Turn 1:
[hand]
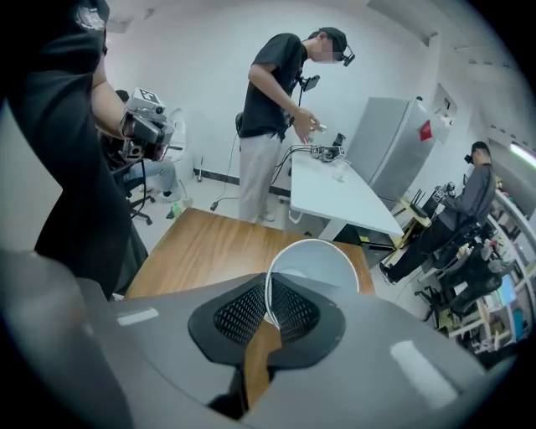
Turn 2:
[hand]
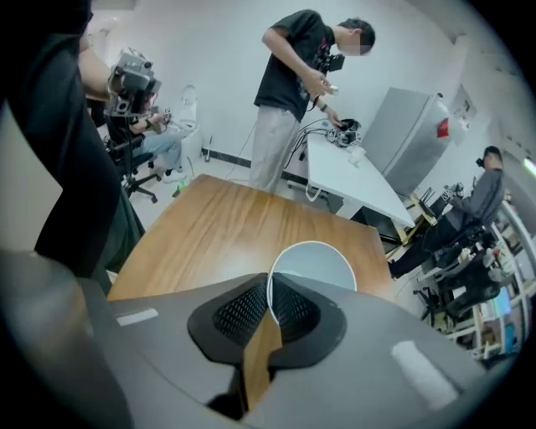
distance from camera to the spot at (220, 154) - 167 cm
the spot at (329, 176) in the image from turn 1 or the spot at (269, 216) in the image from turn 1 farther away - the spot at (269, 216) in the image from turn 1
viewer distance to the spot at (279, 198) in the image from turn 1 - 169 cm
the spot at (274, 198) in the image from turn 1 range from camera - 170 cm
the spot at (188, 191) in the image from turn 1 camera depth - 153 cm
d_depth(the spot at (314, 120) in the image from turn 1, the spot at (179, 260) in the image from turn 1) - 31 cm
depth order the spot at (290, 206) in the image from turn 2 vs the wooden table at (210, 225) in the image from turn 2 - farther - the spot at (290, 206) in the image from turn 2
